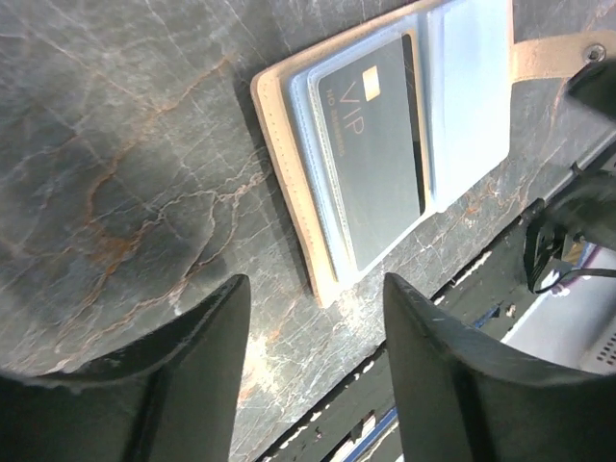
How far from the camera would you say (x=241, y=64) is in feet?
0.431

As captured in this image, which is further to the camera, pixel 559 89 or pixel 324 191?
pixel 559 89

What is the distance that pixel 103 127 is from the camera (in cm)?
11.3

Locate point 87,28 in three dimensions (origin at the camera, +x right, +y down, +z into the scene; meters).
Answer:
(-0.054, -0.050, 0.104)

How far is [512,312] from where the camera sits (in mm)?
348

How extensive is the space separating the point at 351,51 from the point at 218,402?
0.389 ft

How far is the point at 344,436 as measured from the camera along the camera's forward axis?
0.249 metres

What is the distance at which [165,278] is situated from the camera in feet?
0.459

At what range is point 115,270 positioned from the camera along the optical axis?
0.421 feet

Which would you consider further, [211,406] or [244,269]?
[244,269]

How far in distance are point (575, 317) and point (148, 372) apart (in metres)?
0.583

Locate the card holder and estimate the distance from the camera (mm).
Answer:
[555, 57], 217 mm

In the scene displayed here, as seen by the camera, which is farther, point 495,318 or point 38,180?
point 495,318

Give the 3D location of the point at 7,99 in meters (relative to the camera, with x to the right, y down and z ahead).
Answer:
(-0.070, -0.031, 0.099)

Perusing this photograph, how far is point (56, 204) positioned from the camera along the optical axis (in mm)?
112

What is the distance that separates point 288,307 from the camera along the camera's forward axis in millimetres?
182

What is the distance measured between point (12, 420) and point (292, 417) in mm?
189

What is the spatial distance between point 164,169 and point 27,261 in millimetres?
44
